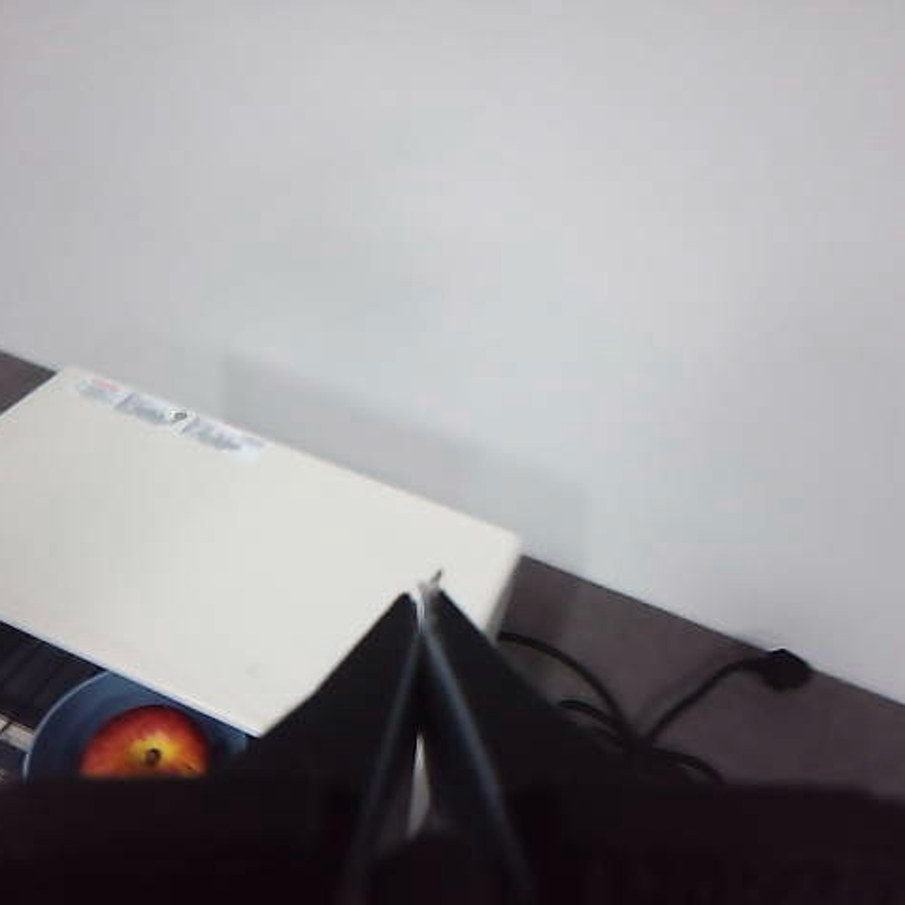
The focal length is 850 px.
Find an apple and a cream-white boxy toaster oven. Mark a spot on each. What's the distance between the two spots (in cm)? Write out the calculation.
Apple: at (153, 740), depth ≈ 47.4 cm
Cream-white boxy toaster oven: at (115, 528), depth ≈ 51.2 cm
Difference across the image ≈ 11.9 cm
Depth difference = 51.2 - 47.4 = 3.8 cm
Straight-line distance = √(difference across the image² + depth difference²) = √(11.9² + 3.8²) = 12.5 cm
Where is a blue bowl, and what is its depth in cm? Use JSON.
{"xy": [102, 696], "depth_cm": 48.9}
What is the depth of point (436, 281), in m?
0.670
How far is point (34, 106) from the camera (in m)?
0.709
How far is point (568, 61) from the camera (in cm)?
53.6
